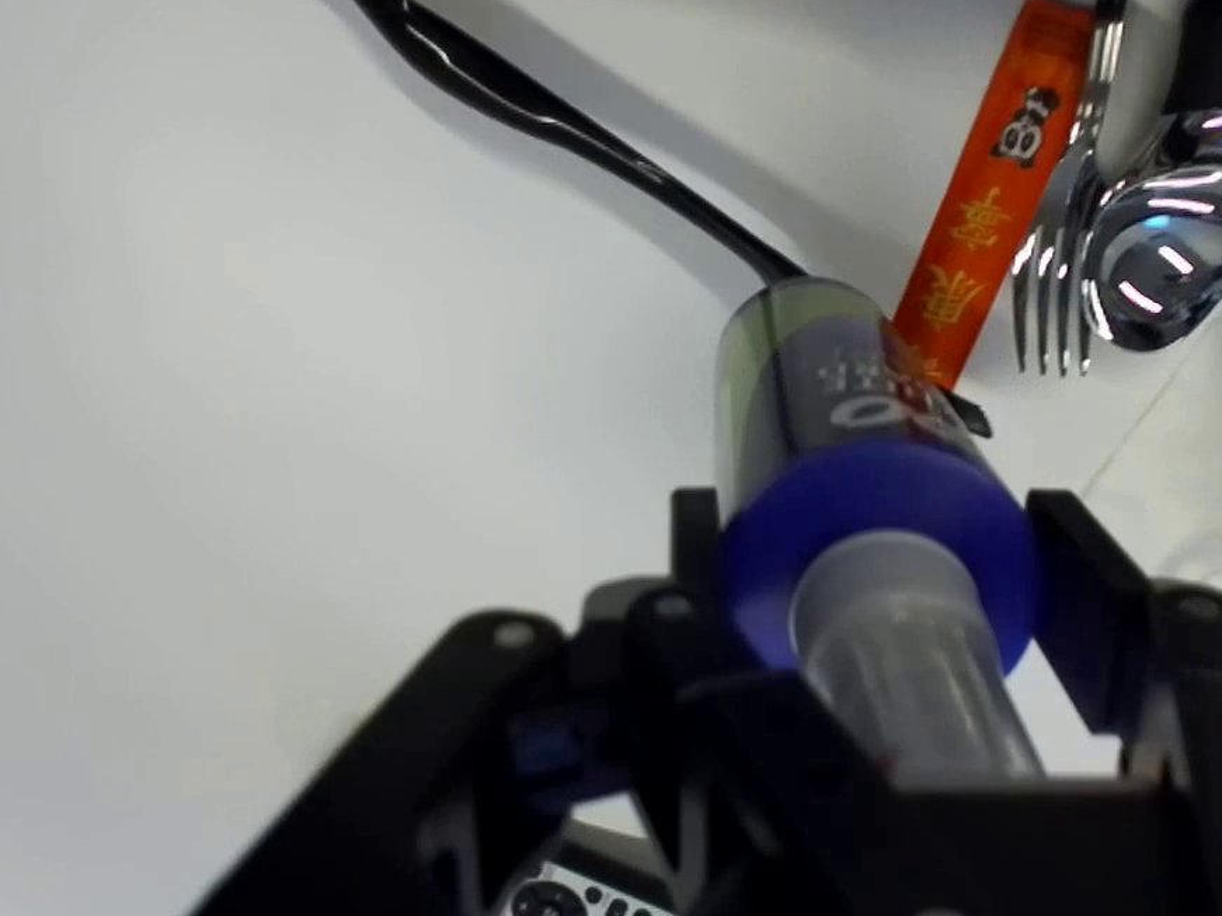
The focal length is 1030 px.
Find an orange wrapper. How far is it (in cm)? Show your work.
Position in the image: (1019, 133)
Endpoints: (953, 172), (1035, 206)
Apparent size = √((1035 - 953)² + (206 - 172)²) = 89 px
True size ≈ 2.7 cm
Distance from the camera = focal length · true size / apparent size = 1030 · 2.7 / 89 = 31.2 cm
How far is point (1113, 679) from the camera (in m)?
0.133
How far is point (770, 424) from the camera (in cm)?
17.3
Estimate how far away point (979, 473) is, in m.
0.150
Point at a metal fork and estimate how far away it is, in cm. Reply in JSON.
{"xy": [1050, 256], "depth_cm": 32.2}
